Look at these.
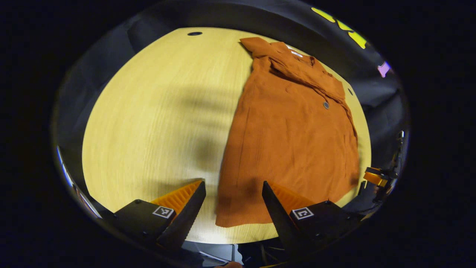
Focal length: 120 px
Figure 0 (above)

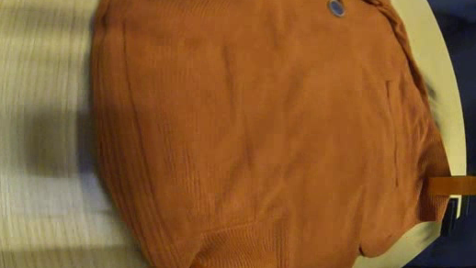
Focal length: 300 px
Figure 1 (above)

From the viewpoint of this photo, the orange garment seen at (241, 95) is 7.8 inches away.
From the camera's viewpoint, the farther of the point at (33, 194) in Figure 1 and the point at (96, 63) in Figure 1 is the point at (96, 63) in Figure 1.
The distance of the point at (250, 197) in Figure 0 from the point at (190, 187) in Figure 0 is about 3.2 inches.
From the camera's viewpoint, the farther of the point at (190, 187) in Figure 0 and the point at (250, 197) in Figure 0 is the point at (250, 197) in Figure 0.
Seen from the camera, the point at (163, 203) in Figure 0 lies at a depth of 2.8 inches.
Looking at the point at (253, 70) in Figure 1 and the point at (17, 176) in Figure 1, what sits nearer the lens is the point at (17, 176) in Figure 1.
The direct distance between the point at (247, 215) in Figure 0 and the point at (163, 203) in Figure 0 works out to 4.5 inches.
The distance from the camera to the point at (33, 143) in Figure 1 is 5.0 inches.
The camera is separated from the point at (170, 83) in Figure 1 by 6.5 inches.
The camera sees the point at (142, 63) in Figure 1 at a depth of 6.2 inches.
